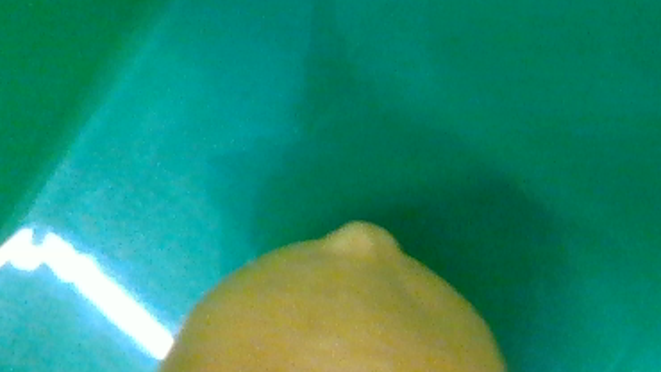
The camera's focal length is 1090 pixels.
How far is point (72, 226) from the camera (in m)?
0.190
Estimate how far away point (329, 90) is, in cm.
18.6
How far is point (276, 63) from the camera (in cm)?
18.6
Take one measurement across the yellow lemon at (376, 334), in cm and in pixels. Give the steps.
Real size ≈ 4.4 cm
Edges: (181, 334), (490, 334)
Apparent size = 490 - 181 = 309 px
